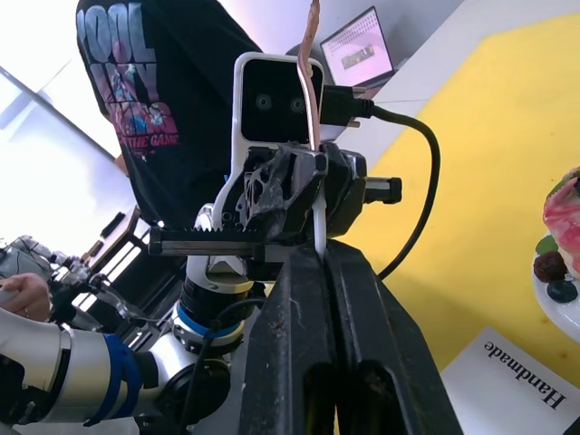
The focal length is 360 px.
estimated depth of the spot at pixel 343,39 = 1186 millimetres
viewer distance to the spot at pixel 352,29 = 1135 millimetres
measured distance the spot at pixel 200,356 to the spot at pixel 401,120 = 249 millimetres
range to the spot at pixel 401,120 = 223 millimetres
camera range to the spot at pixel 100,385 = 260 millimetres
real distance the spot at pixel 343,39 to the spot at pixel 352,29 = 56 millimetres
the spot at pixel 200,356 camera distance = 307 millimetres
